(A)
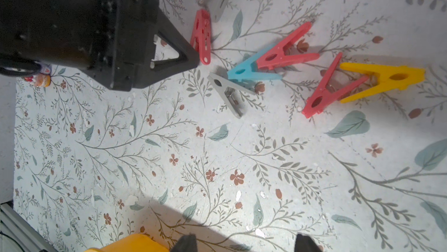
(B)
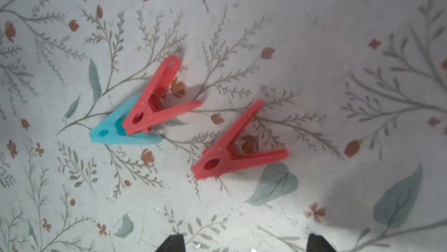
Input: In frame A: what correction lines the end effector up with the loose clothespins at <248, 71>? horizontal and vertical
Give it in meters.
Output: 0.002m to the right, 0.053m up
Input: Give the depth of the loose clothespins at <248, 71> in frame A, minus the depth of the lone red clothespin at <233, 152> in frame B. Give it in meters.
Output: 0.084m
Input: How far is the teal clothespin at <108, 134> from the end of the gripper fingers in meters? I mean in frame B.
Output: Roughly 0.112m
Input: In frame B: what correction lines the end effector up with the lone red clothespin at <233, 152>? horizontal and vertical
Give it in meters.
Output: 0.007m to the left, 0.031m up
